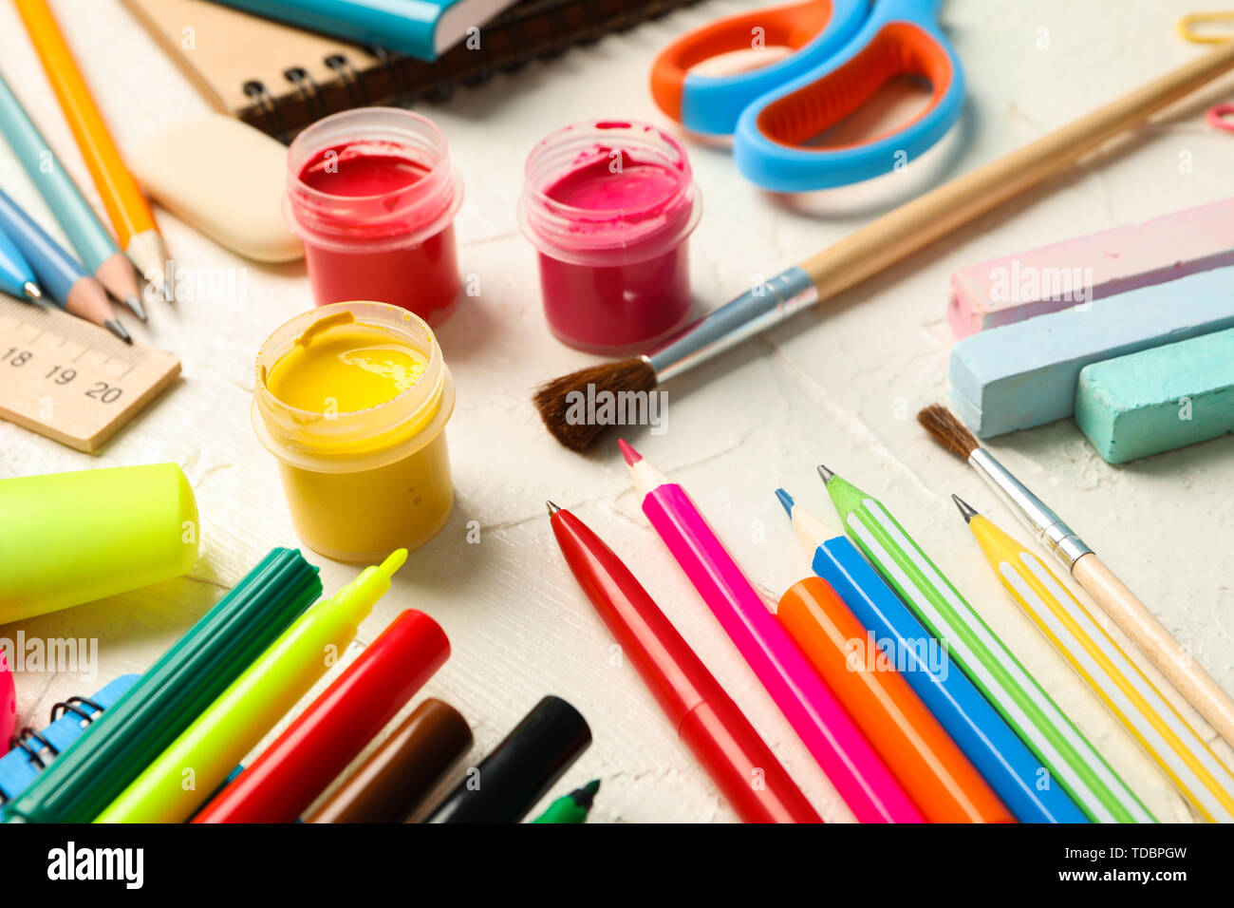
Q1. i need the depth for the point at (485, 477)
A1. 36.8cm

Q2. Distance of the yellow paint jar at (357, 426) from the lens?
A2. 32.9cm

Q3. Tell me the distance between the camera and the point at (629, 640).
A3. 32.6cm

